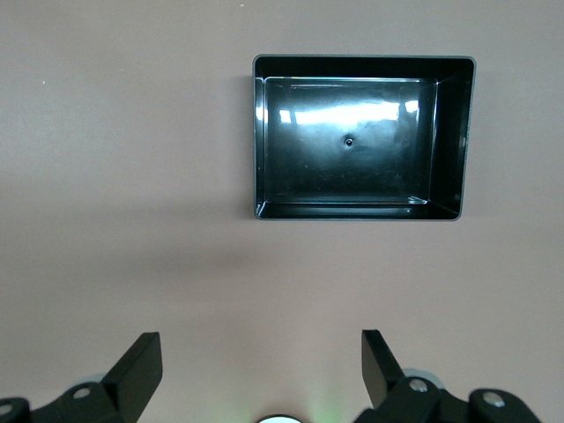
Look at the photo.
Give me the range from the camera to the point at (330, 356). Answer in centimetres. Leave out the unit. Answer: 68.3
Give me the range from the camera to the point at (547, 222). Answer in centimetres. Leave out the unit. Answer: 62.9
Give me the range from the camera to the point at (29, 127). Answer in centimetres. Leave out the unit. Answer: 60.5
